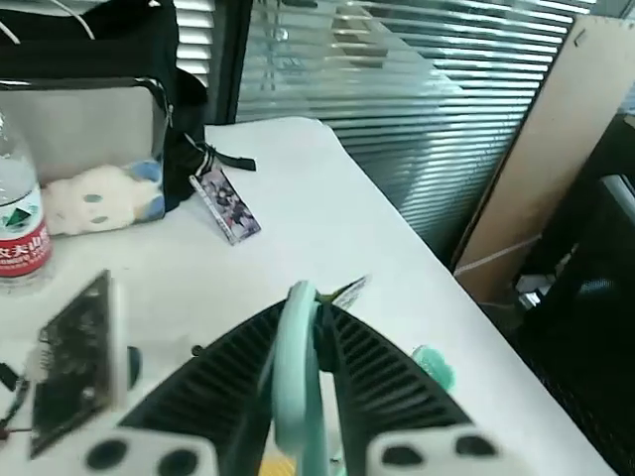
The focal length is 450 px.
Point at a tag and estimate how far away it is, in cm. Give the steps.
Pixel: (228, 208)
Edges: (203, 171), (247, 237)
Span in the image = sqrt((247 - 203)**2 + (237 - 171)**2) = 79 px
Physical span ~ 9.9 cm
Distance = focal length * physical span / span in the image = 450 * 9.9 / 79 = 56.4 cm
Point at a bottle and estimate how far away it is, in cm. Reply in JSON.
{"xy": [15, 228], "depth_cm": 37.8}
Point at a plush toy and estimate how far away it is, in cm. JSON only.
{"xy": [94, 203], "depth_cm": 47.4}
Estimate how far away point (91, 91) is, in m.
0.403
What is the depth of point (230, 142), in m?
0.683
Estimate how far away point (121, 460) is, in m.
0.072
